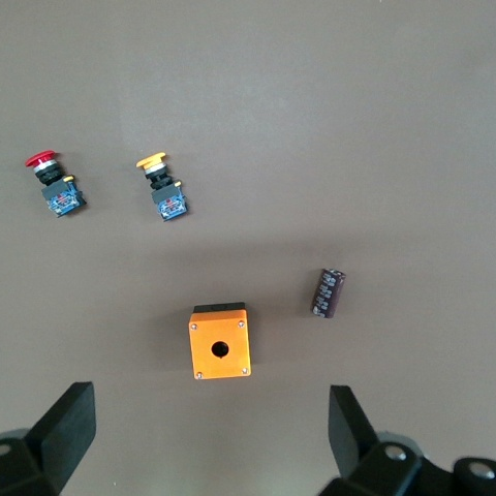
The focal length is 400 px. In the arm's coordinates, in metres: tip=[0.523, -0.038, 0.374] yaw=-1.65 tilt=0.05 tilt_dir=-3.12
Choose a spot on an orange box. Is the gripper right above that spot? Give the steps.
Orange box: at (218, 343)
Where the gripper would land: (230, 247)
Offset right in the image ≈ -0.016 m
Offset up in the image ≈ -0.116 m
Image right, in the arm's axes = (cos(yaw), sin(yaw)) = (cos(-1.65), sin(-1.65)) = (-0.079, -0.997)
Image up, in the arm's axes = (-sin(yaw), cos(yaw)) = (0.997, -0.079)
Move = offset right × image right + offset up × image up = -0.016 × (-0.079, -0.997) + (-0.116) × (0.997, -0.079) = (-0.114, 0.025) m
Goal = tip + move = (0.523, -0.038) + (-0.114, 0.025) = (0.409, -0.013) m
Distance to move = √((-0.114)² + 0.025²) = 0.117 m
Lined up (within 0.02 m)? 0.117 ≥ 0.02, so no
